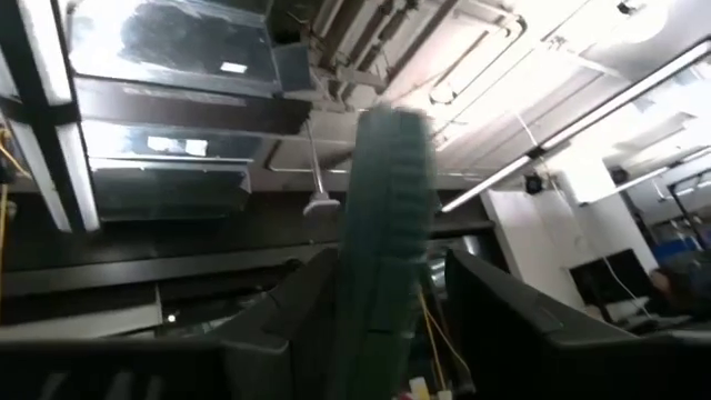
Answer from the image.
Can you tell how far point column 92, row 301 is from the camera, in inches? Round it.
124 inches
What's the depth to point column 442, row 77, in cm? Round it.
327 centimeters
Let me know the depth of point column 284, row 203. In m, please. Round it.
4.39 meters
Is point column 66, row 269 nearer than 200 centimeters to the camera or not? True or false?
false
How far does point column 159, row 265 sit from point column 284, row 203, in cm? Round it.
149 centimeters
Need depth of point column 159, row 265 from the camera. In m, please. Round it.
3.49 meters
